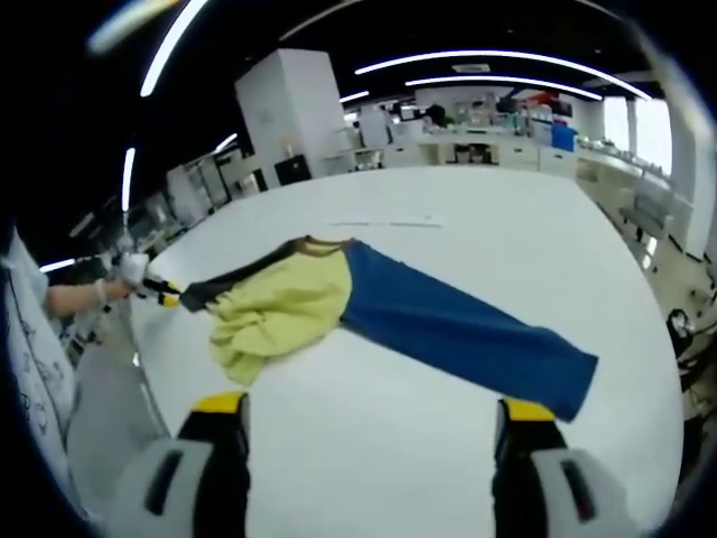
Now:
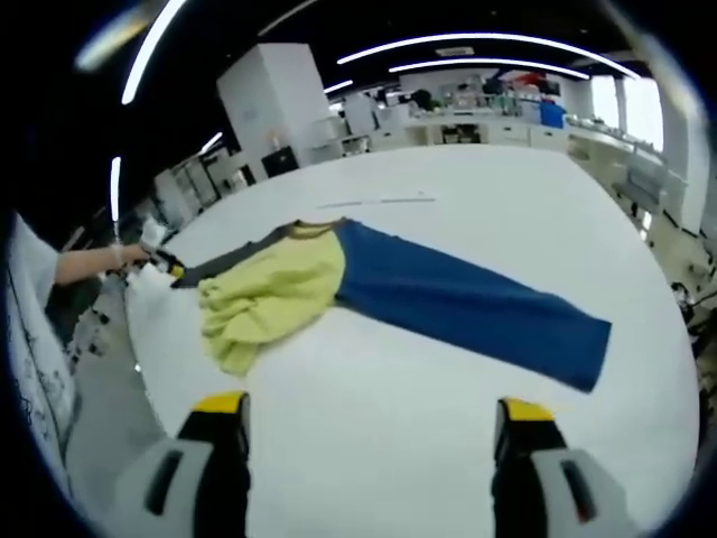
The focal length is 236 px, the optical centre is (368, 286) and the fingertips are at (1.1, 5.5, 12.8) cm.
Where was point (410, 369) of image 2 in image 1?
[407, 392]
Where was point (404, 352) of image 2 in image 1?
[403, 376]
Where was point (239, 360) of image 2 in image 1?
[245, 370]
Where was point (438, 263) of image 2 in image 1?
[440, 293]
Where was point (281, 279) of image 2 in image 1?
[290, 297]
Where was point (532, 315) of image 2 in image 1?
[524, 348]
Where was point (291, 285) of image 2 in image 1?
[299, 303]
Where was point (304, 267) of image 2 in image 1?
[312, 286]
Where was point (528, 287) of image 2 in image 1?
[520, 321]
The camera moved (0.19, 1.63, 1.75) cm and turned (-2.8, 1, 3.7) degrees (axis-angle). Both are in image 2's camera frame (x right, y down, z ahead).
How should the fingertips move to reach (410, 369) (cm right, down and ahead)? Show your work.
Match in image 1: (407, 392)
Lens distortion: small
Corrected for the turn = (407, 392) rotated by (2.8, -1, -3.7) degrees = (408, 376)
Disparity in y = 376 − 369 = 7 px, too small to triangulate
Depth ≈ 19.2 cm
Right of the camera ≈ 3.6 cm
Down from the camera ≈ 7.1 cm
Offset = (right, down, depth) − fingertips = (3.6, 7.1, 19.2) − (1.1, 5.5, 12.8) = (2.5, 1.6, 6.4) cm
Between the fingers? no
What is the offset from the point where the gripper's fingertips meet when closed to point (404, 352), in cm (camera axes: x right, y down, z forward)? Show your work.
Match in image 1: (403, 376)
Lens distortion: small
Corrected for the turn = (403, 376) rotated by (2.8, -1, -3.7) degrees = (403, 361)
Disparity in y = 361 − 352 = 9 px, too small to triangulate
Depth ≈ 20.5 cm
Right of the camera ≈ 3.3 cm
Down from the camera ≈ 6.0 cm
Offset = (right, down, depth) − fingertips = (3.3, 6.0, 20.5) − (1.1, 5.5, 12.8) = (2.2, 0.5, 7.7) cm
Between the fingers? no
